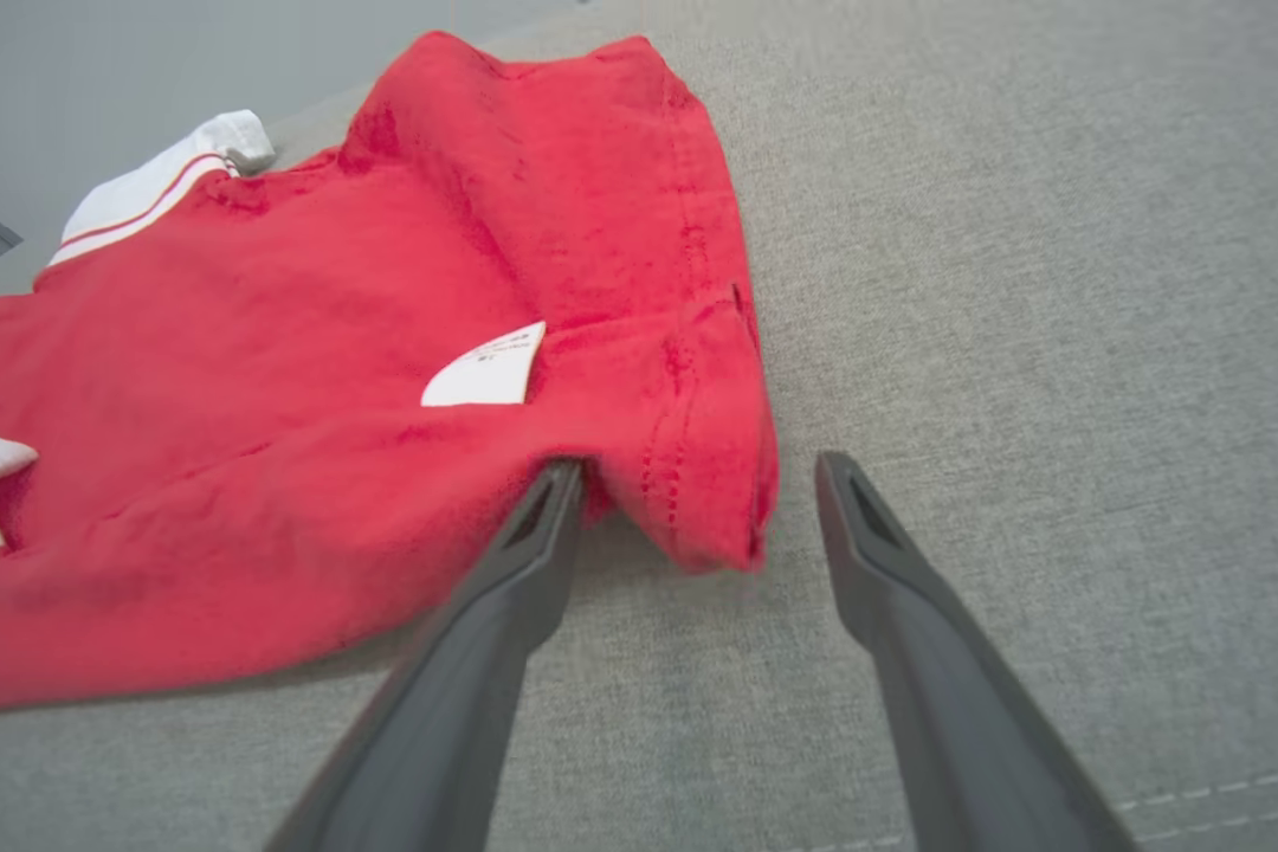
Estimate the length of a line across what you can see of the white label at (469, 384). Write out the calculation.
Physical span ≈ 3.4 cm
Edges: (421, 402), (532, 362)
Span in pixels = √((532 - 421)² + (402 - 362)²) = 118 px
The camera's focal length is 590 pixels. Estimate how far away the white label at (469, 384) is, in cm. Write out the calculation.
Depth = focal length · physical span / span in pixels = 590 · 3.4 / 118 = 17.0 cm
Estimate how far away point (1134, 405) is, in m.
0.13
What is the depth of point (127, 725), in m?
0.16
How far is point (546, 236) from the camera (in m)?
0.18
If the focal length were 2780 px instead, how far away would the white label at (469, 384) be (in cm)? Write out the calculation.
Depth = focal length · physical span / span in pixels = 2780 · 3.4 / 118 = 80.1 cm
